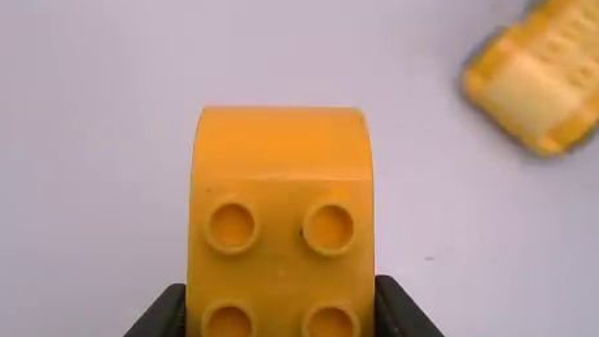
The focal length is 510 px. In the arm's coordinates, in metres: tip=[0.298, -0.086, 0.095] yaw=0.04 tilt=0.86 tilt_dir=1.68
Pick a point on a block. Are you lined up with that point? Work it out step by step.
Block: at (281, 243)
Where the gripper would land if lowered vertically: (281, 308)
Offset right in the image ≈ 0.001 m
Offset up in the image ≈ 0.009 m
Image right, in the arm's axes = (cos(yaw), sin(yaw)) = (cos(0.04), sin(0.04)) = (0.999, 0.040)
Image up, in the arm's axes = (-sin(yaw), cos(yaw)) = (-0.040, 0.999)
Move = offset right · image right + offset up · image up = 0.001 · (0.999, 0.040) + 0.009 · (-0.040, 0.999) = (0.001, 0.009) m
Goal = tip + move = (0.298, -0.086) + (0.001, 0.009) = (0.299, -0.077) m
Length of the move = √(0.001² + 0.009²) = 0.009 m
Lined up (within 0.02 m)? 0.009 < 0.02, so yes
